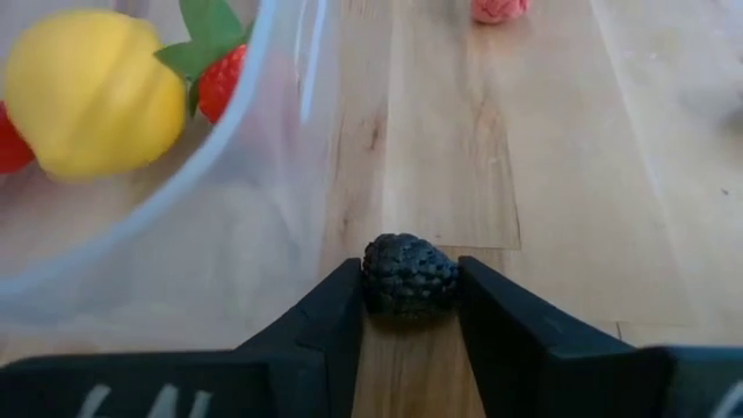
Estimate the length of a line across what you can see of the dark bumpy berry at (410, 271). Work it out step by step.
Real size ≈ 2.2 cm
Endpoints: (410, 233), (410, 318)
Apparent size = 318 - 233 = 85 px
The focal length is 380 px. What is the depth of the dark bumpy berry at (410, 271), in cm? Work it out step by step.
Depth = focal length * real size / apparent size = 380 * 2.2 / 85 = 9.8 cm
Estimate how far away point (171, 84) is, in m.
0.11
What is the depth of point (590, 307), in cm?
11.1
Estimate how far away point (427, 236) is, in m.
0.12
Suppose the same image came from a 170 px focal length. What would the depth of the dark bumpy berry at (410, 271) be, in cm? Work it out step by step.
Depth = focal length * real size / apparent size = 170 * 2.2 / 85 = 4.4 cm
